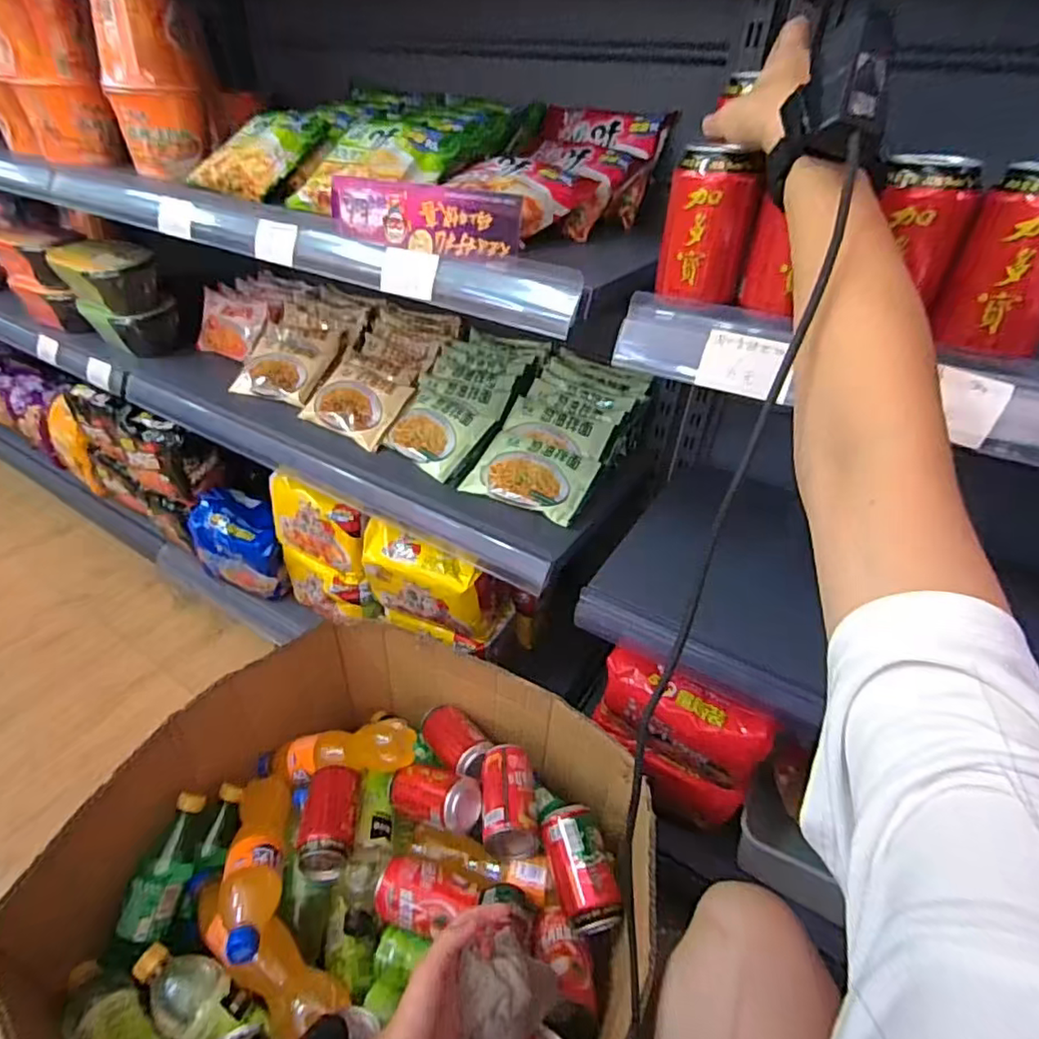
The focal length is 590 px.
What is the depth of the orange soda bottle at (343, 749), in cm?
78.0
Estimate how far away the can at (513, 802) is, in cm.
71.3
